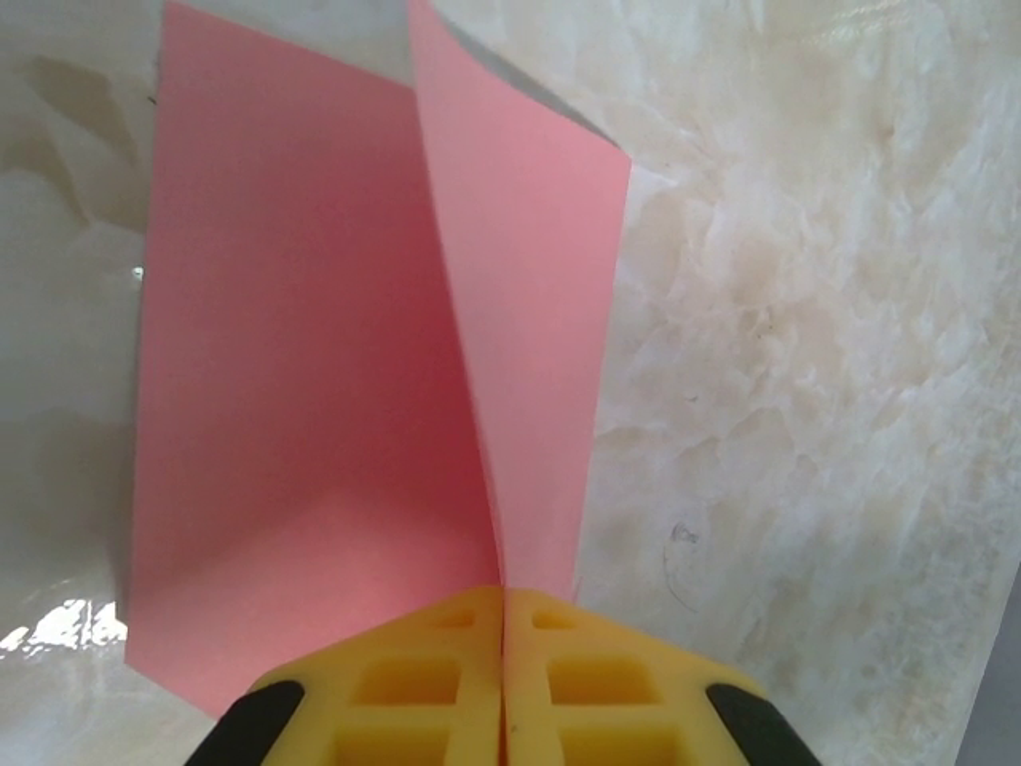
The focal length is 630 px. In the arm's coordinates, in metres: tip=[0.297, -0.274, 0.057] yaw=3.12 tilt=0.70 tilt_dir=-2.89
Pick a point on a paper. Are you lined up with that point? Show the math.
Paper: at (327, 479)
Going straight down, the gripper lands at: (374, 515)
Gap right in the picture ~ -0.009 m
Gap up in the picture ~ 0.010 m
Picture right, in the arm's axes = (cos(yaw), sin(yaw)) = (cos(3.12), sin(3.12)) = (-1.000, 0.022)
Picture up, in the arm's axes = (-sin(yaw), cos(yaw)) = (-0.022, -1.000)
Move = gap right * picture right + gap up * picture up = -0.009 * (-1.000, 0.022) + 0.010 * (-0.022, -1.000) = (0.009, -0.010) m
Target = tip + move = (0.297, -0.274) + (0.009, -0.010) = (0.306, -0.284) m
Length of the move = sqrt(0.009**2 + (-0.010)**2) = 0.013 m
Lined up (within 0.02 m)? 0.013 < 0.02, so yes
